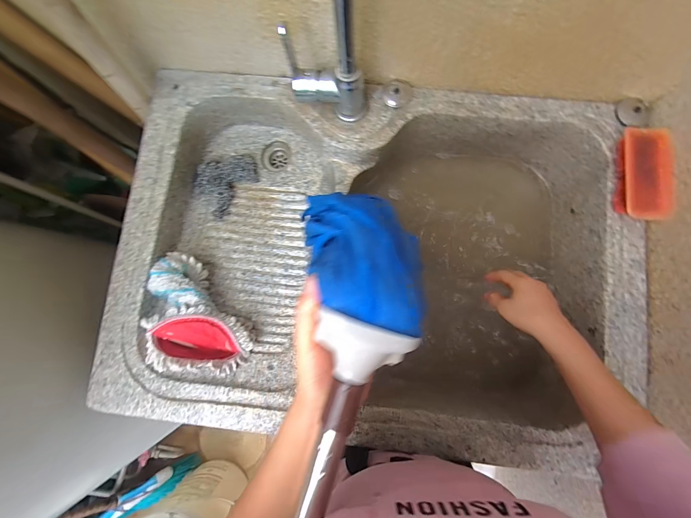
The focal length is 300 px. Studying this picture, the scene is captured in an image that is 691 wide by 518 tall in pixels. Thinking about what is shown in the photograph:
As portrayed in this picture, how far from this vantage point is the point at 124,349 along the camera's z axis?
44.0 cm

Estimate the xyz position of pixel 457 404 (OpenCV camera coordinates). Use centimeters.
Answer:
(19.7, 25.6, 52.4)

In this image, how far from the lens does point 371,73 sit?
446 millimetres

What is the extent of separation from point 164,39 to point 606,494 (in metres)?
0.780

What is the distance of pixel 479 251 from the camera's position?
22.61 inches

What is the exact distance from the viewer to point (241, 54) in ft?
1.471

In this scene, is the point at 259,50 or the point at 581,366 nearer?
the point at 581,366

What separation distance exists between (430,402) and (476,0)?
573 millimetres

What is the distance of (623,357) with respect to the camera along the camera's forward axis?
0.407 m

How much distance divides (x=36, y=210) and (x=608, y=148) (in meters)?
1.193

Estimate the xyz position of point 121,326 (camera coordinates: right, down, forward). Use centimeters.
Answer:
(-33.4, 10.1, 44.5)

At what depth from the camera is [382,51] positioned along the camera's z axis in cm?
40.8

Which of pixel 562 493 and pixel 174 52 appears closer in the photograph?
pixel 174 52

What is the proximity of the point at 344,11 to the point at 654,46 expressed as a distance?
37.8 cm

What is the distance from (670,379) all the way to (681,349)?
42mm

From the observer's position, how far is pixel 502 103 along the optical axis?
458mm

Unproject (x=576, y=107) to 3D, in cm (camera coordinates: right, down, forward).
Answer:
(34.9, -23.0, 45.1)

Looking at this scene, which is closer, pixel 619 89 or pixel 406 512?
pixel 406 512

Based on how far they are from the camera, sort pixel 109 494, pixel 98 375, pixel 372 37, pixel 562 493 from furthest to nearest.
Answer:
pixel 109 494 → pixel 562 493 → pixel 98 375 → pixel 372 37

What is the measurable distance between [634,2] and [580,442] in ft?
1.707

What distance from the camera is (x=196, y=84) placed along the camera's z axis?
48.6 centimetres

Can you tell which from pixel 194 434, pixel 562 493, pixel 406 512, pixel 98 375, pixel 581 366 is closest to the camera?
pixel 406 512

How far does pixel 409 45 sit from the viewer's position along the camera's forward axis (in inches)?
15.49
